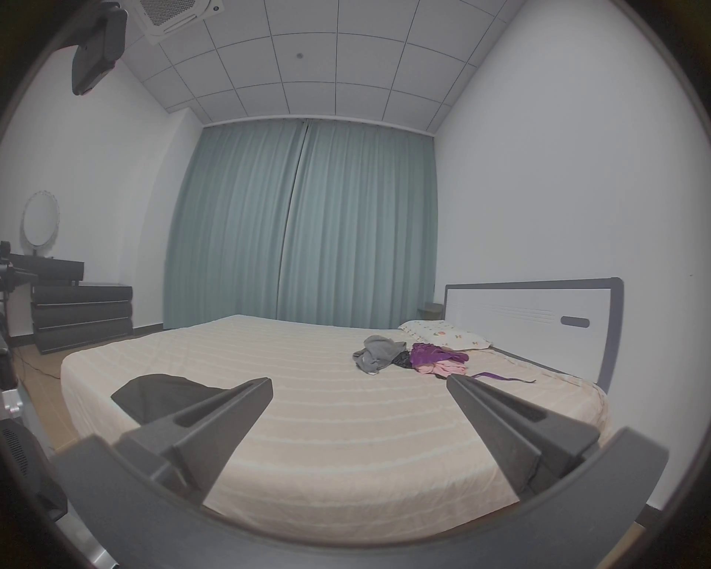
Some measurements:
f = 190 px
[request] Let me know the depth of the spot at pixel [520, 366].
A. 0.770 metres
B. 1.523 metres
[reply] A
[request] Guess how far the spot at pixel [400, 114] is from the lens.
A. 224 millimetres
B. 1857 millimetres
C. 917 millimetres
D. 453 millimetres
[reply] B
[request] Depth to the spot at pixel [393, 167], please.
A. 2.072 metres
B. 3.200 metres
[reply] A
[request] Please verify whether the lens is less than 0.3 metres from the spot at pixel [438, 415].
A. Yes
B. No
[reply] B
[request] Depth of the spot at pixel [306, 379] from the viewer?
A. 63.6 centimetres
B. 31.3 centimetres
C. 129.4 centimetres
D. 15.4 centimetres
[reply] A
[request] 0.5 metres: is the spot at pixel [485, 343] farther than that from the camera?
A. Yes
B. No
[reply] A
